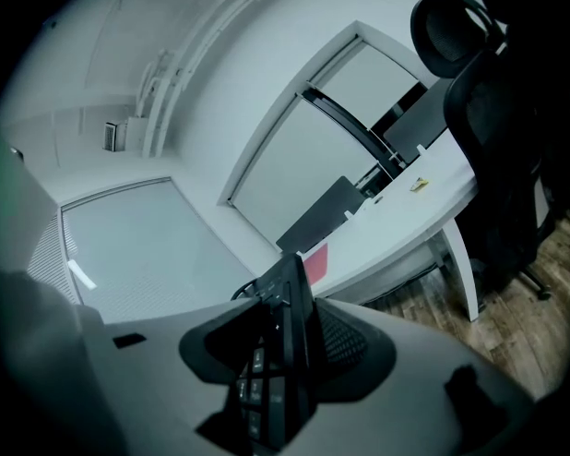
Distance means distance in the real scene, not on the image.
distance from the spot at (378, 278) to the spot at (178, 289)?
approx. 1.665 m
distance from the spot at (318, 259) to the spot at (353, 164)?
approx. 0.758 m
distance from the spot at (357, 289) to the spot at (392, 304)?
approx. 0.428 m
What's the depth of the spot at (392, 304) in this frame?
approx. 0.864 m
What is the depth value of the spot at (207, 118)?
approx. 1.151 m
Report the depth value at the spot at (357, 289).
approx. 1.278 m
